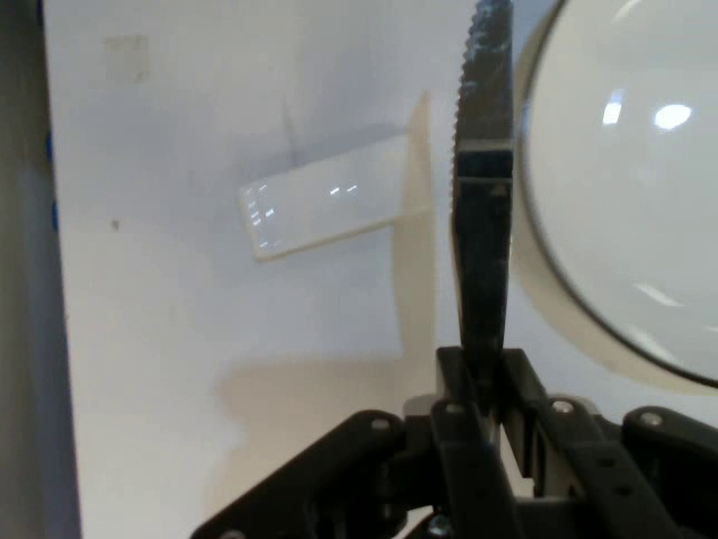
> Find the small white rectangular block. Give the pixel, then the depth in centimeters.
(x=326, y=206), 27.1 cm
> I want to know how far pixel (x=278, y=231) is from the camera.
roughly 27.4 cm
